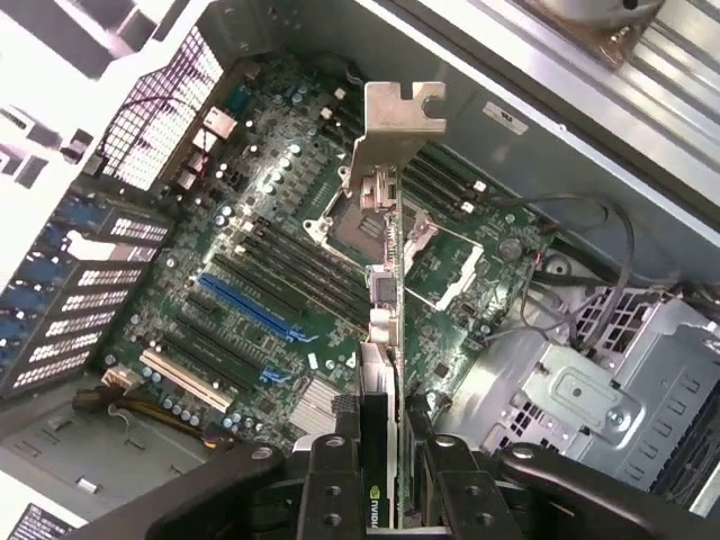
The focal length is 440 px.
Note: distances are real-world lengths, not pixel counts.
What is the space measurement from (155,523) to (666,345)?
357 millimetres

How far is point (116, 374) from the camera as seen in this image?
363mm

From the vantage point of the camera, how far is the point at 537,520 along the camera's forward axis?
0.311ft

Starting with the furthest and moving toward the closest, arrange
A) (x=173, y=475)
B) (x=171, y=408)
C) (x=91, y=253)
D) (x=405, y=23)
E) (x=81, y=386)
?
(x=171, y=408) → (x=81, y=386) → (x=173, y=475) → (x=91, y=253) → (x=405, y=23)

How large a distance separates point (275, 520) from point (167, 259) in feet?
1.092

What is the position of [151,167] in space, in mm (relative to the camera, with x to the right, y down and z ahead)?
(-156, -81, 330)

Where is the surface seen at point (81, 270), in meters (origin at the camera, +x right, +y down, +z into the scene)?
(-0.180, -0.003, 0.285)

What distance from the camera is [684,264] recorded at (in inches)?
12.20

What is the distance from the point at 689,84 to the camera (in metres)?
0.425

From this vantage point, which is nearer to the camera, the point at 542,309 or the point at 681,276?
the point at 681,276

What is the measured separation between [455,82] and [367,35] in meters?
0.065

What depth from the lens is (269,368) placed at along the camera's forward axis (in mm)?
382

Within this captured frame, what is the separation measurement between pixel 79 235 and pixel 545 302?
379 millimetres

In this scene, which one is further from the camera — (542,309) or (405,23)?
(542,309)

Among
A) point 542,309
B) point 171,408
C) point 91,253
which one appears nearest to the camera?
point 91,253

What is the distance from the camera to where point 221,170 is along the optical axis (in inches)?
14.92

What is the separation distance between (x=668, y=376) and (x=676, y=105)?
0.894ft

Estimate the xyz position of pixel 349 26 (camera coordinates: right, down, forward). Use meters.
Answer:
(-0.006, -0.160, 0.282)

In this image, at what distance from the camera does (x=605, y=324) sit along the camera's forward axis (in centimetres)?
31.5

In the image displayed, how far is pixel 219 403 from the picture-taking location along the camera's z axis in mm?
377

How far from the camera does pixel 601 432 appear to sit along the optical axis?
319mm

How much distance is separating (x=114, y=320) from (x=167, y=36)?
0.786ft

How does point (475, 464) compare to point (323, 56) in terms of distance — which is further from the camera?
point (323, 56)
